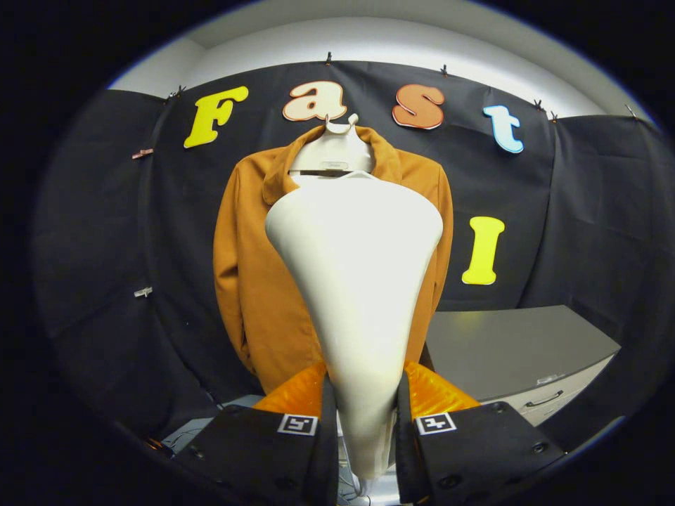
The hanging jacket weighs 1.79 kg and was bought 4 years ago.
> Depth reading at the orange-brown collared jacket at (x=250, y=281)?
Somewhere near 38.2 cm.
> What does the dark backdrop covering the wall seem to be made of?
Black fabric
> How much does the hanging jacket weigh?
The hanging jacket weighs 1.79 kg.
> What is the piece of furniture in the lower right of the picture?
It is a cabinet with a grey top and a handle on its front.
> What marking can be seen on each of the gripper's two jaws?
Each jaw has a square black-and-white coded tag on it.
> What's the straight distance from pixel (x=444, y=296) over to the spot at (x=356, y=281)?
About 87.0 cm.
